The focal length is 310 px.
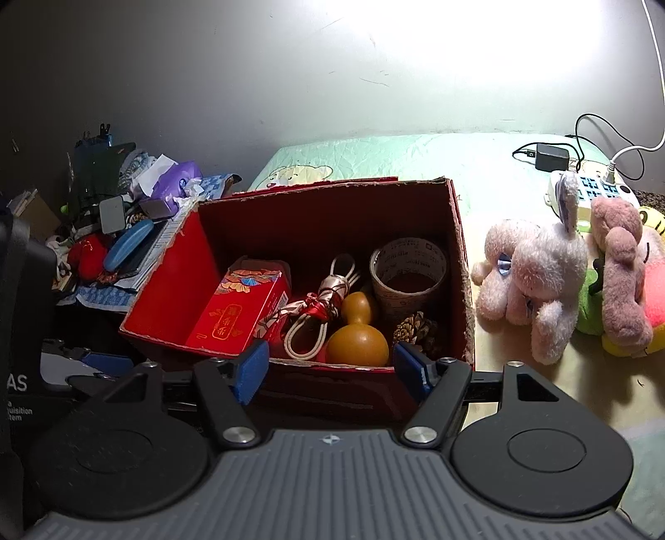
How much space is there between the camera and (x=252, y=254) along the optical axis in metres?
0.411

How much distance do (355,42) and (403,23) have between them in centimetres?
10.9

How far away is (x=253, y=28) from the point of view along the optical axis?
1.654 feet

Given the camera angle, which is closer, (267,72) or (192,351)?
(192,351)

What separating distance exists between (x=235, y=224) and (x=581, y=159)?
2.162 feet

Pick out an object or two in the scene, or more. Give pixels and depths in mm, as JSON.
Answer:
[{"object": "red cardboard box", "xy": [175, 283], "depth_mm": 318}, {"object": "bed", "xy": [416, 154], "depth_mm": 571}, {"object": "black charger", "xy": [552, 157], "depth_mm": 429}]

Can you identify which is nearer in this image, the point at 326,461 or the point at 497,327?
the point at 326,461

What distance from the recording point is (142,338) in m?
0.226

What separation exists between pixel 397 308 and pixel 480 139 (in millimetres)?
481

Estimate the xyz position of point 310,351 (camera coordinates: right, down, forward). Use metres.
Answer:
(-0.023, 0.083, 0.308)

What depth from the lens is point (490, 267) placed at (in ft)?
1.079

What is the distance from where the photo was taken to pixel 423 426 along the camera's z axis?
0.196ft

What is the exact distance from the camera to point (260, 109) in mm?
663

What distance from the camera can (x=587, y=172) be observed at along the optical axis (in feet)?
1.376

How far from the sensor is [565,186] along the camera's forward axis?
0.196 m

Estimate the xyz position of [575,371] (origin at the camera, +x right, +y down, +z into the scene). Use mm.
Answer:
(254, 106, 236)

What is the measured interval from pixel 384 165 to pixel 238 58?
42.5 centimetres
